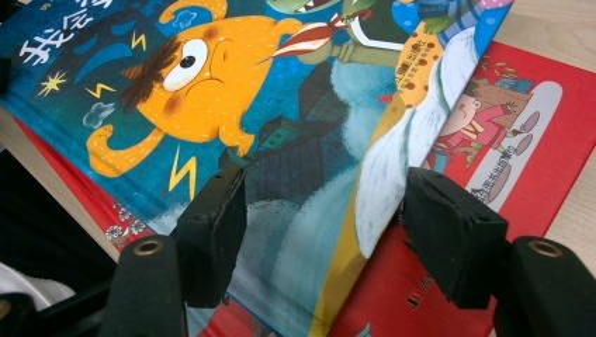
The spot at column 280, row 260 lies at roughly 4 in from the camera.
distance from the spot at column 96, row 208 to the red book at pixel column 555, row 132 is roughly 7 in
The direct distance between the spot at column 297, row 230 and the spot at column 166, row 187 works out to 2 in.
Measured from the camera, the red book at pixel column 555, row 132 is 4 in away.
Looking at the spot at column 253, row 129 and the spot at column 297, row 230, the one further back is the spot at column 253, row 129.
